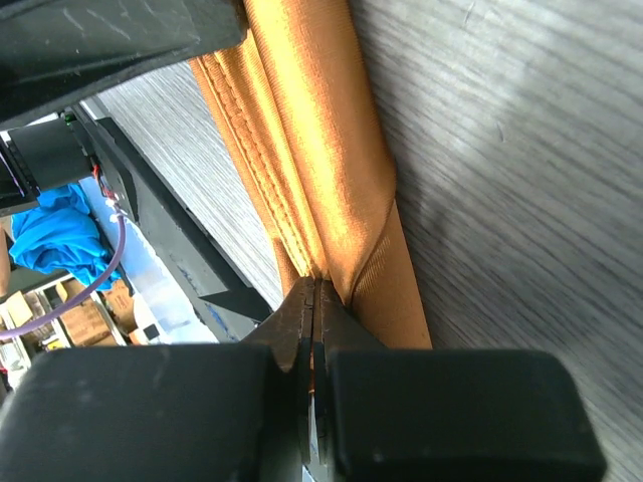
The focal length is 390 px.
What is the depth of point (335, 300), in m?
0.12
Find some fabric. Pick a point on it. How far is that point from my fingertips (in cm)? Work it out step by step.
Where the fingertips would meet: pixel (315, 288), depth: about 14.9 cm
Fabric: pixel (56, 236), depth: about 72.8 cm
Ahead = object depth - fingertip depth = 72.8 - 14.9 = 57.9 cm
Right of the fingertips: about -49.5 cm
Down from the fingertips: about -2.6 cm
Total distance = sqrt(ahead^2 + right^2 + down^2) = sqrt(57.9^2 + (-49.5)^2 + (-2.6)^2) = 76.2 cm
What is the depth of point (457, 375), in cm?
3.3
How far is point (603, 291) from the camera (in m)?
0.07
